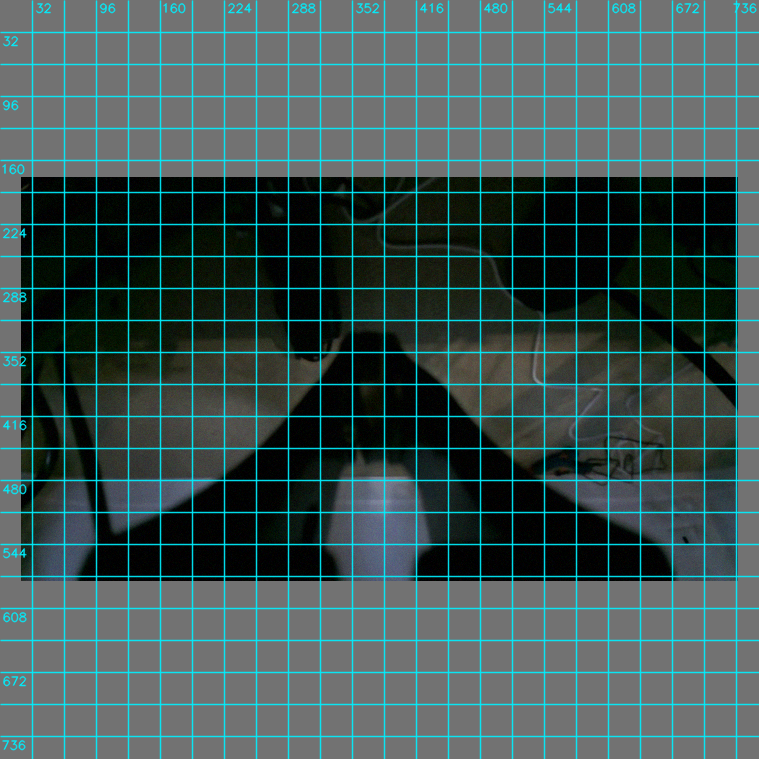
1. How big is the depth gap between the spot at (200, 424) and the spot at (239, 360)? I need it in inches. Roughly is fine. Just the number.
4
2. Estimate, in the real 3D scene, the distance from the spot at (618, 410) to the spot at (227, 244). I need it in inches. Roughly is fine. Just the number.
38
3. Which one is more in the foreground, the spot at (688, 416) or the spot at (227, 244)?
spot at (227, 244)
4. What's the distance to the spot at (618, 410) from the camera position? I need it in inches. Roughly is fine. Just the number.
31
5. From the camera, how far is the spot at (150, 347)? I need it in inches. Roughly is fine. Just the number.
24
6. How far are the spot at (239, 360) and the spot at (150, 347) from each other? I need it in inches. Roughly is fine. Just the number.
7
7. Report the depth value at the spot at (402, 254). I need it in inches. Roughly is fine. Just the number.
21
